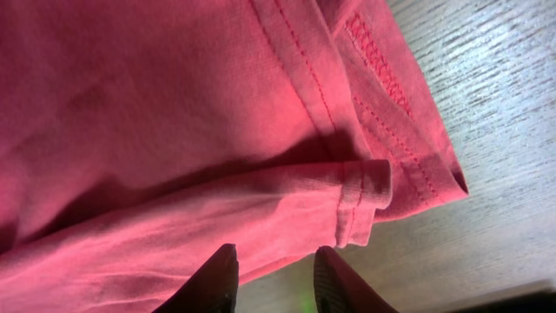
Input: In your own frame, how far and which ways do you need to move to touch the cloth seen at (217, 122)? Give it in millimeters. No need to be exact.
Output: Left by 21 mm, up by 39 mm, forward by 26 mm
